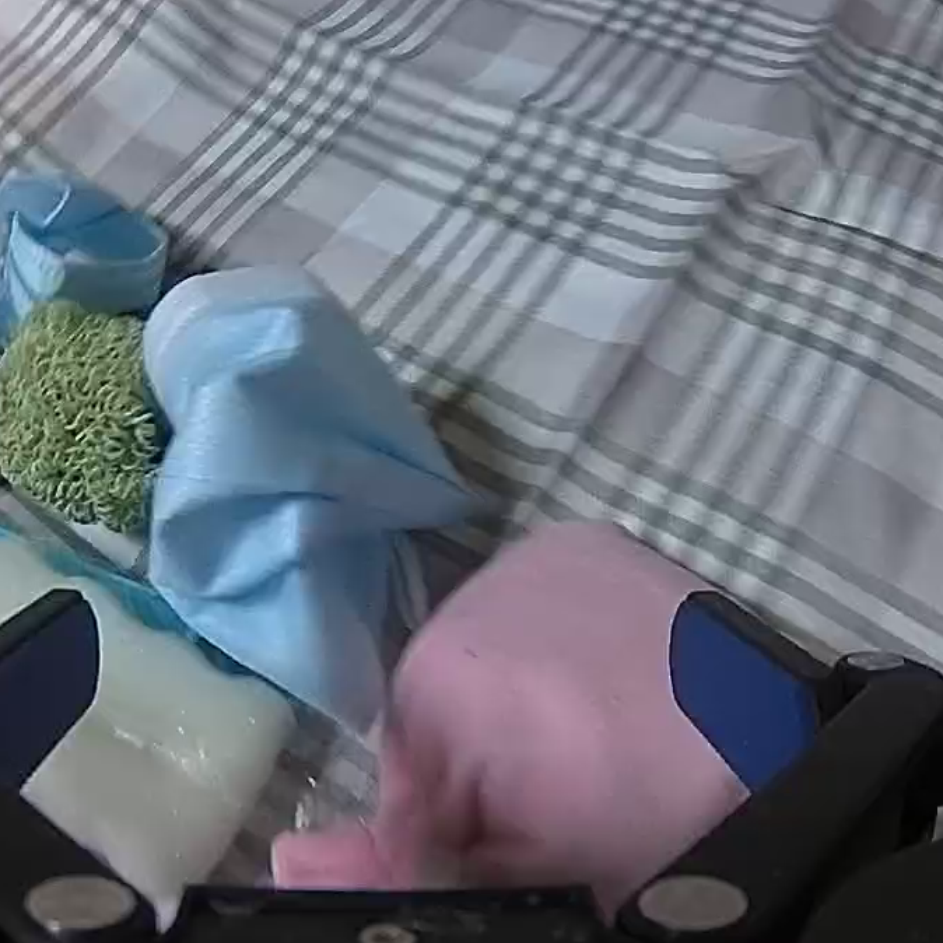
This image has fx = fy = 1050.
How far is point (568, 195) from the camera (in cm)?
29.8
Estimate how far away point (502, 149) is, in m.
0.315
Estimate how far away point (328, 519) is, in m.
0.189
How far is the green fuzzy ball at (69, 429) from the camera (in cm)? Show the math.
Physical span ≈ 4.5 cm
Edge pixels: (55, 510), (92, 312)
Span in the image = sqrt((92 - 55)^2 + (510 - 312)^2) = 201 px
Depth = focal length * physical span / span in the image = 1050 * 4.5 / 201 = 23.5 cm
